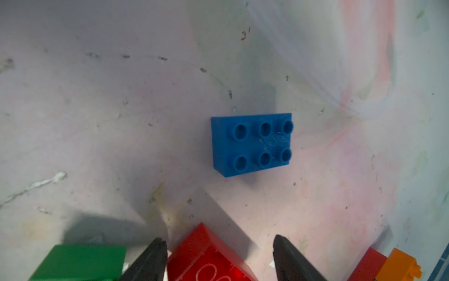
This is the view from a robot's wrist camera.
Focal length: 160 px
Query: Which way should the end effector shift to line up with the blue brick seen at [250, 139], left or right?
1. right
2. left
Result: 1
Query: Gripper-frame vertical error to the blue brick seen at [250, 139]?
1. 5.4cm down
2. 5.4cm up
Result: 2
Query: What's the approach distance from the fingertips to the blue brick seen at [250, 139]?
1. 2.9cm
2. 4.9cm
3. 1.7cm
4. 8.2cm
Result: 3
